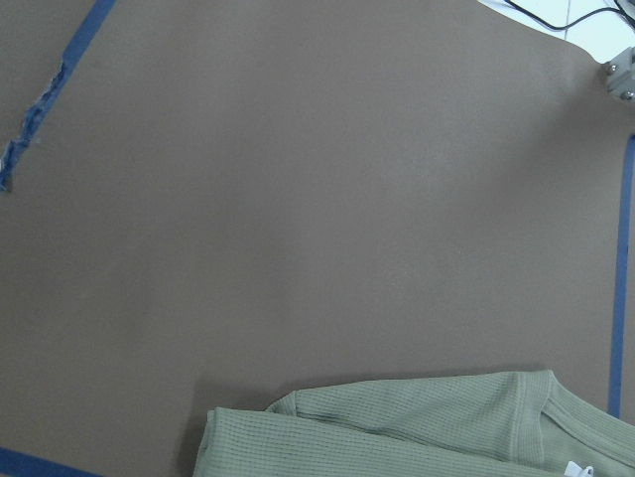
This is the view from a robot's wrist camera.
Looking at pixel (189, 347) and pixel (316, 234), the camera sits closer to pixel (189, 347).
Pixel (600, 92) has a depth from the camera of 15.2 in.
As the crow flies, pixel (600, 92) to pixel (316, 234) is 11.3 in.
